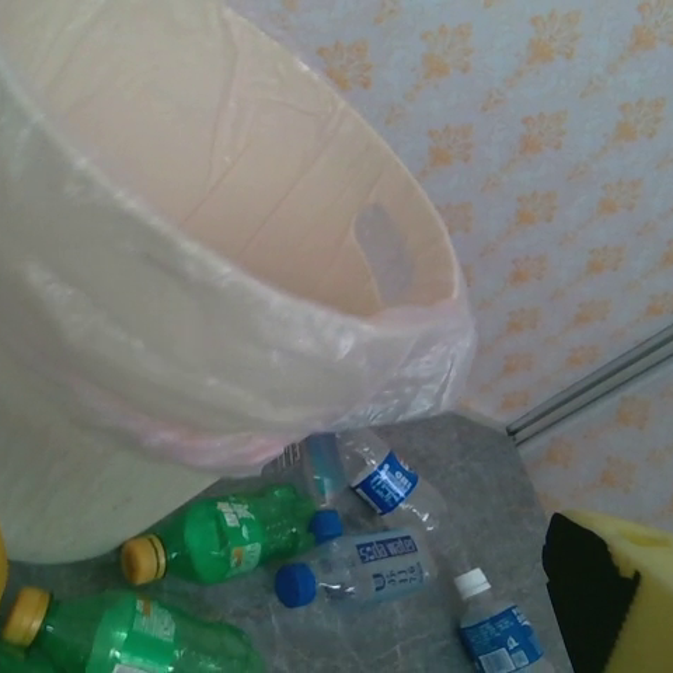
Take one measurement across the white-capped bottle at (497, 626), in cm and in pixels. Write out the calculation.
True span ≈ 6.5 cm
Opposite edges: (463, 643), (523, 614)
Apparent span = √((523 - 463)² + (643 - 614)²) = 67 px
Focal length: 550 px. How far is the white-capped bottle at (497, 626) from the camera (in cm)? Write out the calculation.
Depth = focal length · true span / apparent span = 550 · 6.5 / 67 = 53.4 cm
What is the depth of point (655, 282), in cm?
71.6
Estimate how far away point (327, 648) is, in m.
0.456
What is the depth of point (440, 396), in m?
0.218
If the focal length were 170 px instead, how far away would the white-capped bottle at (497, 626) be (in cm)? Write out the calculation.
Depth = focal length · true span / apparent span = 170 · 6.5 / 67 = 16.5 cm
